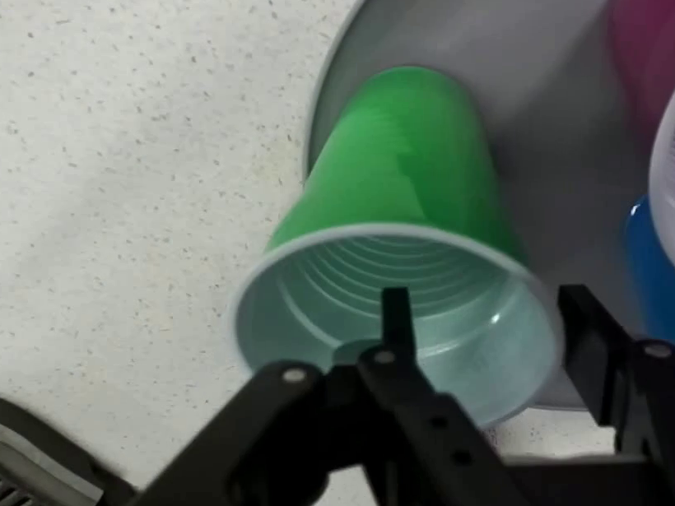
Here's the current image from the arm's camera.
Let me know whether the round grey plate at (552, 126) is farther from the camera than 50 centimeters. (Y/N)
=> N
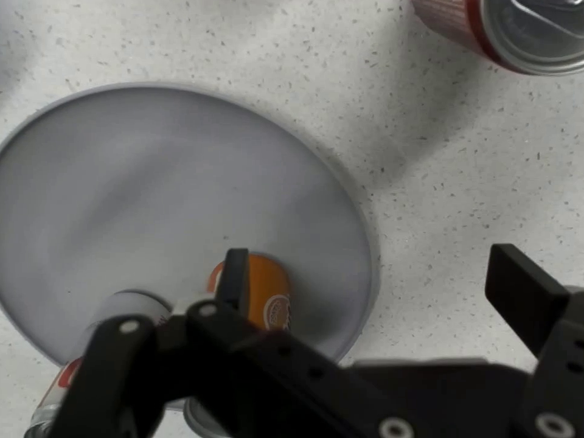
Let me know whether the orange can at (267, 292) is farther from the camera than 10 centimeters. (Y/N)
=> Y
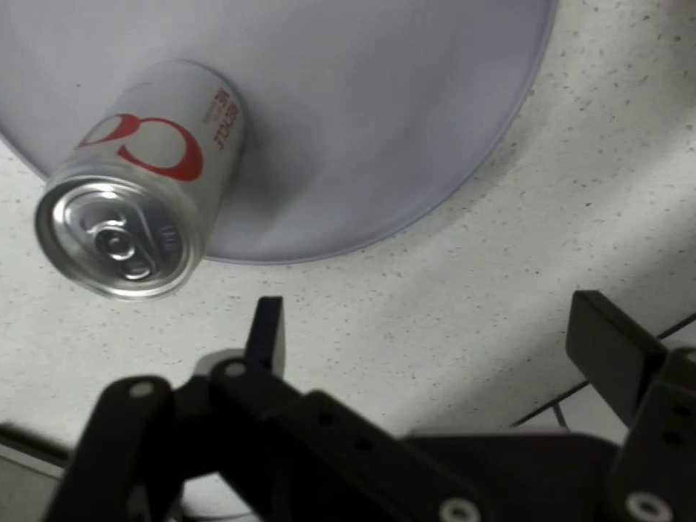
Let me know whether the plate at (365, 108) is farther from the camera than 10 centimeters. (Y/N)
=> Y
